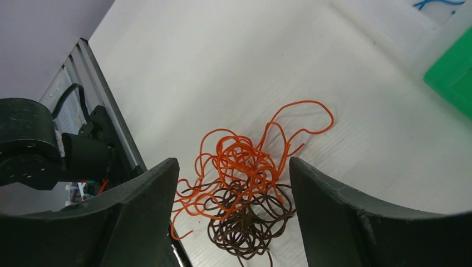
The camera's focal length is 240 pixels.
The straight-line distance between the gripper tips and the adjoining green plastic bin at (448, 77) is 5.4 inches.
